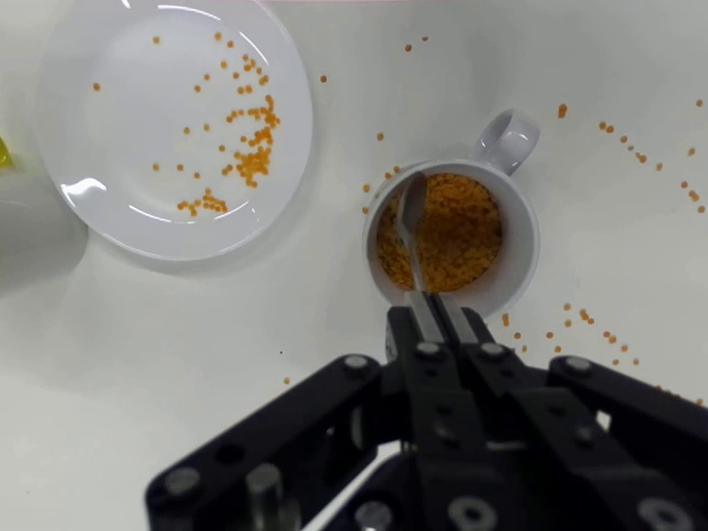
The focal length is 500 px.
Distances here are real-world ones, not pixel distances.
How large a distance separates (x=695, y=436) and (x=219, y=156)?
30.8cm

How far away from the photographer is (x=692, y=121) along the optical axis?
1.093 feet

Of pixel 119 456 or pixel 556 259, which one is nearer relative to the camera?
pixel 556 259

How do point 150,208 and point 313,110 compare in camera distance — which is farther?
point 150,208

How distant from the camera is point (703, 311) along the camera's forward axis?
359 mm

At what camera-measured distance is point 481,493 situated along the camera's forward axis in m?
0.076

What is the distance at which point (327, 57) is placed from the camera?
331mm

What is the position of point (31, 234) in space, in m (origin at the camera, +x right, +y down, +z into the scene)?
(-0.199, -0.019, 0.302)

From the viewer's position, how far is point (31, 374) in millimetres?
386

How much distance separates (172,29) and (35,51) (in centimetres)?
10.0

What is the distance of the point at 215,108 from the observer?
33.5cm

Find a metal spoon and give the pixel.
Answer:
(411,210)

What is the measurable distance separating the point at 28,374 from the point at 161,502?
38.5 cm

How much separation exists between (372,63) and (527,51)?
9.8 centimetres

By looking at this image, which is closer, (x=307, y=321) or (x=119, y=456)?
(x=307, y=321)

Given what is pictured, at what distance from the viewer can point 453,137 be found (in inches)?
13.34

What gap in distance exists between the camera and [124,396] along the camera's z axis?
1.269ft

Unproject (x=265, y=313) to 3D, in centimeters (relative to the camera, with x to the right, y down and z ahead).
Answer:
(-6.5, 3.5, 36.9)
